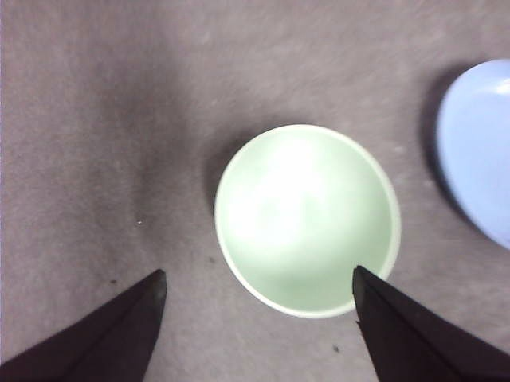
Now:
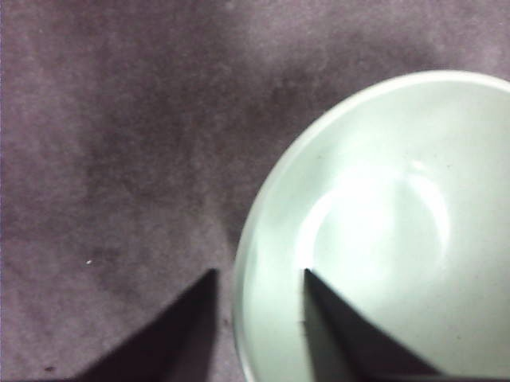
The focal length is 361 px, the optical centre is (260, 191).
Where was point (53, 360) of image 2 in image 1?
[116, 276]
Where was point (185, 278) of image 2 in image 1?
[189, 233]
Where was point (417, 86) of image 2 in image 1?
[291, 130]
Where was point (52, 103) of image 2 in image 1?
[127, 143]
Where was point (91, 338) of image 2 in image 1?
[137, 264]
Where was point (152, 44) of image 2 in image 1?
[177, 118]
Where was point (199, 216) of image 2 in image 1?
[197, 200]
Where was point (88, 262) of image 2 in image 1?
[139, 222]
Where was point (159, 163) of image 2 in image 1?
[178, 173]
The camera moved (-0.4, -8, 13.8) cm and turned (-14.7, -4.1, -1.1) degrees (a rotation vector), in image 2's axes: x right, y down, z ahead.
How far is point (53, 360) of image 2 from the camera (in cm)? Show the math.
Match in image 1: (116, 276)
Lens distortion: small
Without the rotation = (116, 276) rotated by (14.7, 4.1, 1.1) degrees = (148, 179)
Shift in y = 179 - 360 = -181 px
Pixels from centre = 179 - 191 = -12 px
Depth = (focal length * move down - pixels from centre * move ahead) / shift = (361 * (-8) - (-12) * 13.8) / (-181) = (-2888 - (-165.6)) / (-181) = -2722.4 / (-181) = 15.0 cm
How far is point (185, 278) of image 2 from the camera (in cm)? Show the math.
Match in image 1: (189, 233)
Lens distortion: small
Without the rotation = (189, 233) rotated by (14.7, 4.1, 1.1) degrees = (216, 139)
Shift in y = 139 - 278 = -139 px
Pixels from centre = 139 - 191 = -52 px
Depth = (focal length * move down - pixels from centre * move ahead) / shift = (361 * (-8) - (-52) * 13.8) / (-139) = (-2888 - (-717.6)) / (-139) = -2170.4 / (-139) = 15.6 cm
